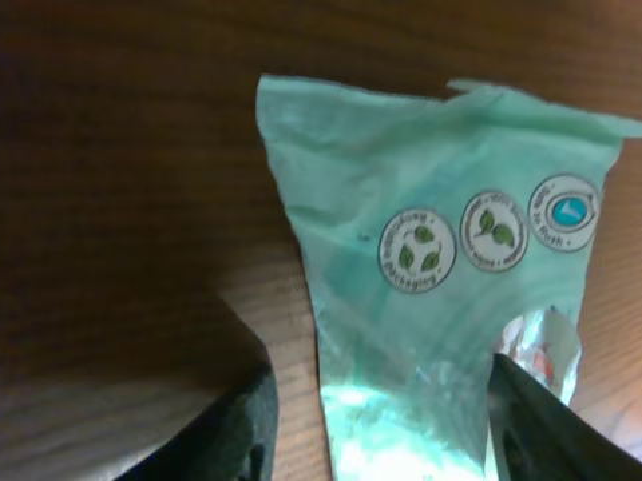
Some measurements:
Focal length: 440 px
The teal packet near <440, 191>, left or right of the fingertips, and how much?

0.016 metres to the right

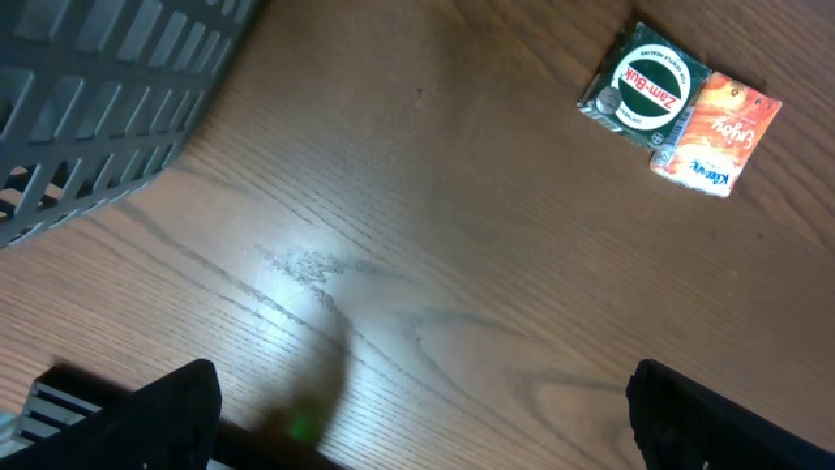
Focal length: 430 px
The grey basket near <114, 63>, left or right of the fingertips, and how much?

0.119 metres to the left

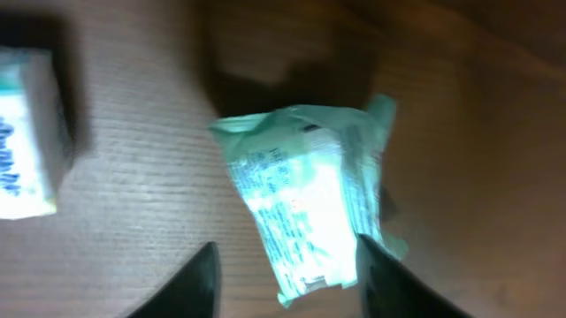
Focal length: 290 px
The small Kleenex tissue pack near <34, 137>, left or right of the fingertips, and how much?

0.076 metres to the left

